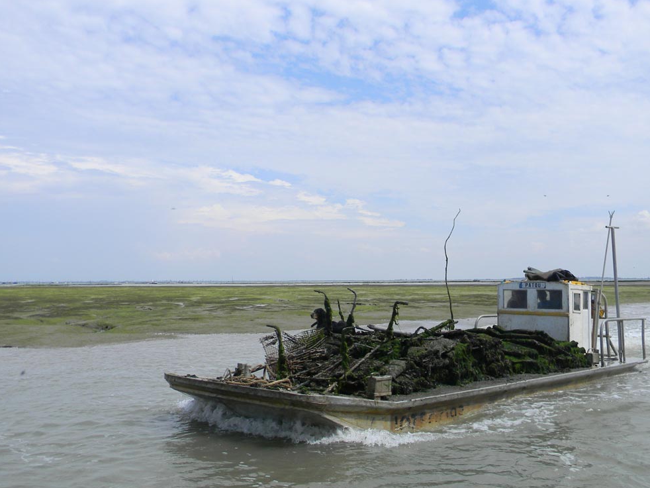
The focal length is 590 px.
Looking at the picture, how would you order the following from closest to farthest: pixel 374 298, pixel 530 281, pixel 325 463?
pixel 325 463
pixel 530 281
pixel 374 298

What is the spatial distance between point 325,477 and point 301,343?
485 centimetres

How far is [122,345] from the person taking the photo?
2264 centimetres

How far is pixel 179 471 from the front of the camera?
342 inches

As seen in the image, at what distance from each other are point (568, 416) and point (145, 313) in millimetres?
29278

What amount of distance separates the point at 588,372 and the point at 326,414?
846 centimetres

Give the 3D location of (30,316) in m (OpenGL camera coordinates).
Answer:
(-16.62, -4.11, -33.17)

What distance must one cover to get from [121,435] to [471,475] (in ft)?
19.8

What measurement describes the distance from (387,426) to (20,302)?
45365 mm

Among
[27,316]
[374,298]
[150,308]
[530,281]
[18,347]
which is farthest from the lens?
[374,298]

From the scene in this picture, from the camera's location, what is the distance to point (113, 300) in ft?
171

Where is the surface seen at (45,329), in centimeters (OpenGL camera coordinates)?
(-1285, -393, -2706)

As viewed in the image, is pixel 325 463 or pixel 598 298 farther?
pixel 598 298

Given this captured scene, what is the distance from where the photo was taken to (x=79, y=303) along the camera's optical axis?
4620 cm

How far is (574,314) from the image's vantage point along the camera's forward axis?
15836mm

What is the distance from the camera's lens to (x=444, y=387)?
39.4 feet

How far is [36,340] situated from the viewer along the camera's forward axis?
78.4 ft

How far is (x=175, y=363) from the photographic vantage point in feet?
59.3

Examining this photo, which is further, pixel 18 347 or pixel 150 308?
pixel 150 308

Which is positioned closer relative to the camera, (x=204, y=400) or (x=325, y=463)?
(x=325, y=463)

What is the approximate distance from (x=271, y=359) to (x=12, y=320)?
2402cm

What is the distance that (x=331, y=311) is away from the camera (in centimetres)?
1357

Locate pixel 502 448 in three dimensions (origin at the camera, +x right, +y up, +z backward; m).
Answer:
(2.92, -3.36, -9.77)
